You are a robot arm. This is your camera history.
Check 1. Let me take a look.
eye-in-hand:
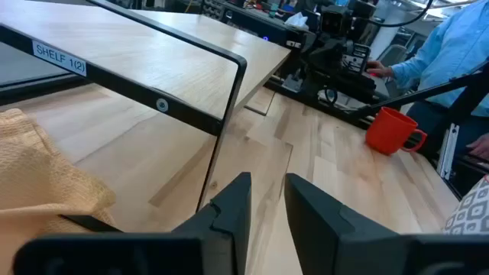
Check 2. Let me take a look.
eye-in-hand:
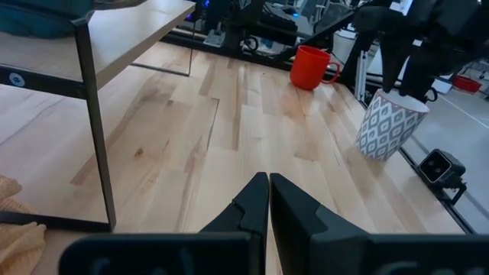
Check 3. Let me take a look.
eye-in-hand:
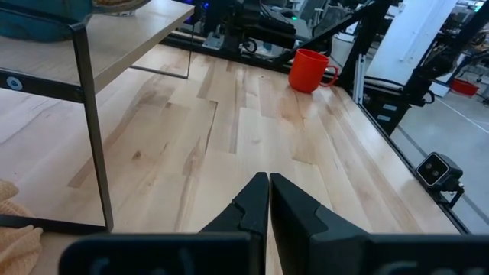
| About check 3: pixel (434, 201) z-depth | 419 millimeters. |
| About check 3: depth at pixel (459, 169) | 391 millimeters. |
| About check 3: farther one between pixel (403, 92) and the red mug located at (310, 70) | Pixel (403, 92). |
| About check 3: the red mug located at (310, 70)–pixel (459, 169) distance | 408 millimeters. |
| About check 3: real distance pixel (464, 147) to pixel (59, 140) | 3596 millimeters. |
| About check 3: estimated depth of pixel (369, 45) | 796 millimeters. |
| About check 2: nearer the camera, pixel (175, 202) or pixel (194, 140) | Pixel (175, 202). |
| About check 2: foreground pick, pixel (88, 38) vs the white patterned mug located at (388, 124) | Pixel (88, 38). |
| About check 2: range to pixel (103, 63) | 175 millimeters. |
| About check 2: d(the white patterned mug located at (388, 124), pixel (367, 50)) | 478 millimeters. |
